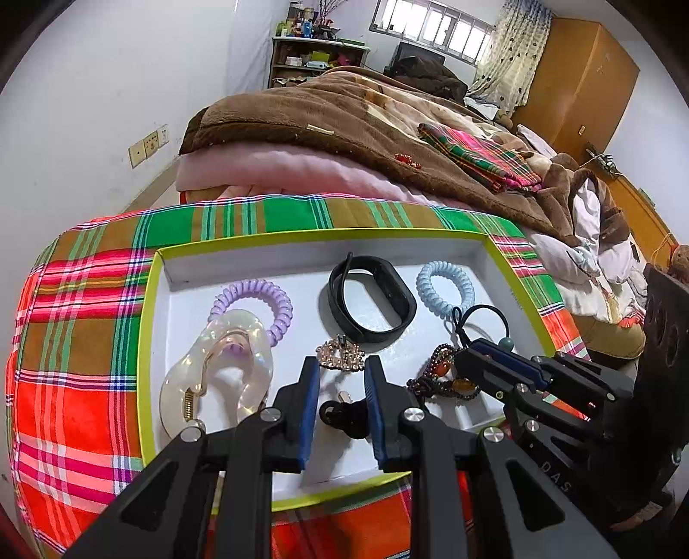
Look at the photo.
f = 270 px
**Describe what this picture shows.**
A black gripper reaches over a white tray with a green rim that holds hair ties, clips and a black wristband, with an unmade bed in the background.

**How far from the camera would you say the spot at <345, 415> is?**
roughly 11.6 centimeters

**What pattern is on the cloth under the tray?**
A colorful plaid pattern

**How far off is point <313, 209> from whoever took this picture?**
roughly 23.4 centimeters

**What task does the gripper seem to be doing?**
It seems to be picking up or sorting small accessories in a tray.

**How far off is the rhinestone clip at <340, 355> from whoever took this picture?**
roughly 14.9 centimeters

